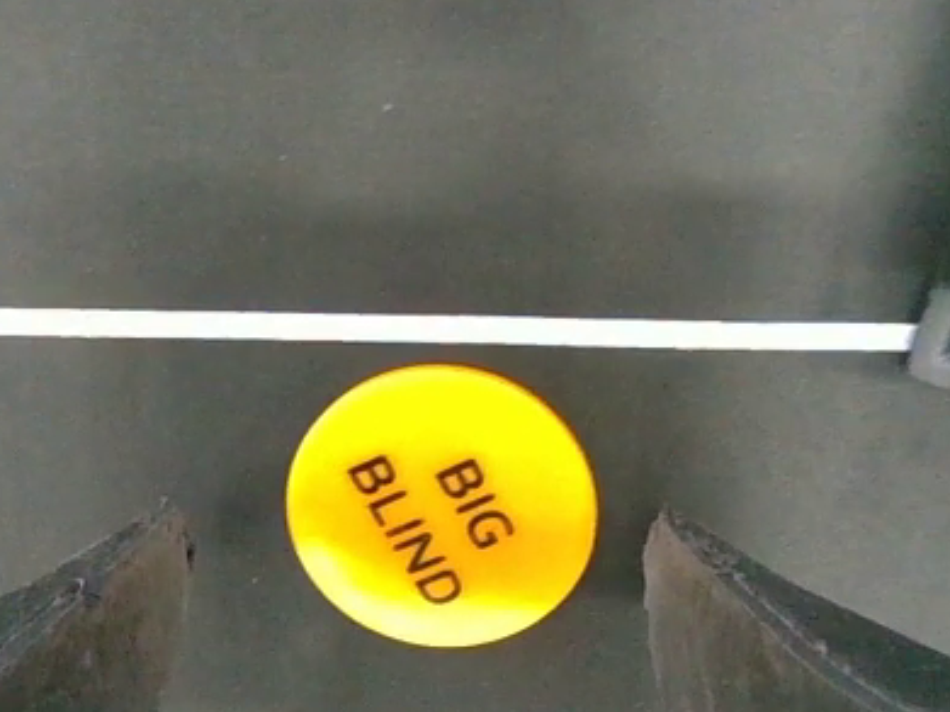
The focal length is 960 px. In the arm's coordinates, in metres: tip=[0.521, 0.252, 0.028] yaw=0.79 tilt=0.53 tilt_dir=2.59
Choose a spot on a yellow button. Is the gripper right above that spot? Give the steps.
Yellow button: at (438, 492)
Going straight down, the gripper lands at: (414, 524)
Offset right in the image: about 0.004 m
Offset up in the image: about 0.006 m
Image right, in the arm's axes = (cos(yaw), sin(yaw)) = (cos(0.79), sin(0.79)) = (0.704, 0.710)
Image up, in the arm's axes = (-sin(yaw), cos(yaw)) = (-0.710, 0.704)
Move = offset right * image right + offset up * image up = 0.004 * (0.704, 0.710) + 0.006 * (-0.710, 0.704) = (-0.001, 0.007) m
New position = tip + move = (0.521, 0.252) + (-0.001, 0.007) = (0.520, 0.259) m
Distance to move = sqrt((-0.001)^2 + 0.007^2) = 0.007 m
Lined up (within 0.02 m)? 0.007 < 0.02, so yes
